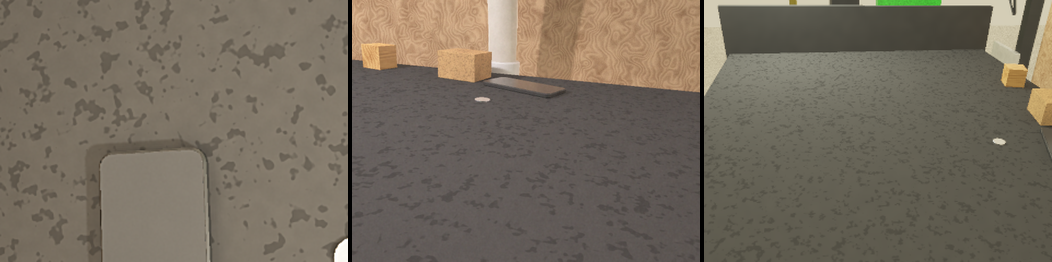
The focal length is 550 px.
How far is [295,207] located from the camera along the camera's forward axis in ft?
1.10

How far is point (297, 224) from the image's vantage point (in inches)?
13.20

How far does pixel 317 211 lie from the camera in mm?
332

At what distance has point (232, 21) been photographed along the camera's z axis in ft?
1.19
